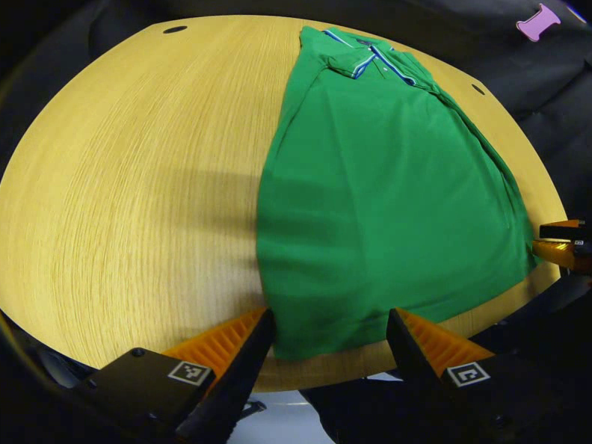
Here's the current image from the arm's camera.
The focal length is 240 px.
1. Kindly provide the distance between the wooden table at pixel x=142, y=173 and the green polo shirt at pixel x=381, y=194. Roughly is fine.
0.19 m
2. Where along the depth axis is the wooden table at pixel x=142, y=173, counting from the camera? Roughly is fine.
0.15 m
3. Roughly how far is the spot at x=358, y=233 from the spot at x=413, y=193 in the actual scene? Roughly is fine.
0.07 m
